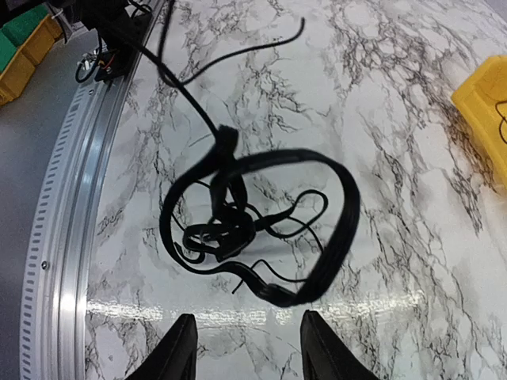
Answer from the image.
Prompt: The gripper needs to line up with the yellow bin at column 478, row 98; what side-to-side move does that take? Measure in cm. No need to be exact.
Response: It's 23cm right.

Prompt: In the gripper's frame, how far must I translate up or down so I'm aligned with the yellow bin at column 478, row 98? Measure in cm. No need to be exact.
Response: It's 8cm up.

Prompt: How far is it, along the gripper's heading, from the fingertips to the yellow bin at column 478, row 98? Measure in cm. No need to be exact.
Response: About 15cm, forward only.

